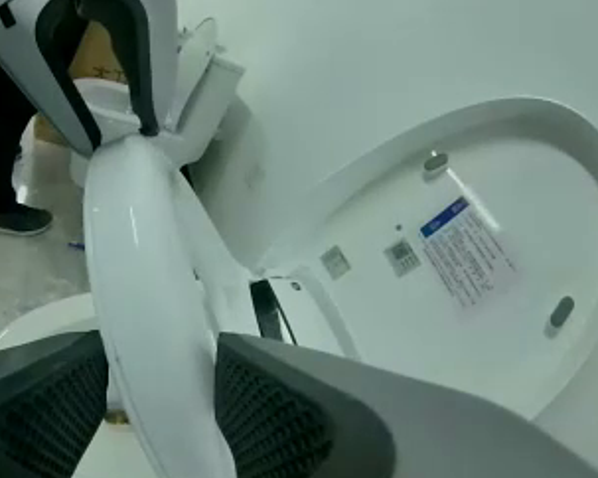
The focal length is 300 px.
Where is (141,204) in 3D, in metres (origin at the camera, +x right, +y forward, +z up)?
(-0.062, 0.108, 0.013)

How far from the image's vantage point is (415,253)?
49.1 cm

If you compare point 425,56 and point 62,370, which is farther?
point 425,56

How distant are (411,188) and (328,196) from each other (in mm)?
134

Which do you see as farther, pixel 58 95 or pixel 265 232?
pixel 265 232

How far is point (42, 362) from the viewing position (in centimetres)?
6.2

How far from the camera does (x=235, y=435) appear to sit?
10.5 centimetres

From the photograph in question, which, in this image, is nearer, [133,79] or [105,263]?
[105,263]

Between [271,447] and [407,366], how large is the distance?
1.378 ft

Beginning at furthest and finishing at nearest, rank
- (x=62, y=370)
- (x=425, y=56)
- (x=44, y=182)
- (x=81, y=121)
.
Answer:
(x=44, y=182) > (x=425, y=56) > (x=81, y=121) > (x=62, y=370)

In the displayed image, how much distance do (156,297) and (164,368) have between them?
28 millimetres

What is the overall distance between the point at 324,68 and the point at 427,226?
595 mm

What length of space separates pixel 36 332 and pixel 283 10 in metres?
1.30

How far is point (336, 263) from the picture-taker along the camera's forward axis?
0.56m

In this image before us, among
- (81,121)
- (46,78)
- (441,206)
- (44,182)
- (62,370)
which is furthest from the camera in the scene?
(44,182)

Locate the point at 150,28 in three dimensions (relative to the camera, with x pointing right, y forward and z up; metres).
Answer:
(-0.068, 0.118, 0.110)

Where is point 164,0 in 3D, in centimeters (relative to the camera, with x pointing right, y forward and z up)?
(-6.0, 11.6, 12.5)

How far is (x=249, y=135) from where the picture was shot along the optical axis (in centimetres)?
110.2

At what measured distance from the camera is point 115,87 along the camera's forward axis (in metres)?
0.95

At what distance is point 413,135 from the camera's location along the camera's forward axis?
47.2cm

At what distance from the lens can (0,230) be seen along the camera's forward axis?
27.00 inches

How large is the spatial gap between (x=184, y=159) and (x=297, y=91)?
548 mm

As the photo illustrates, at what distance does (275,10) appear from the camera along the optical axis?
105.4 cm
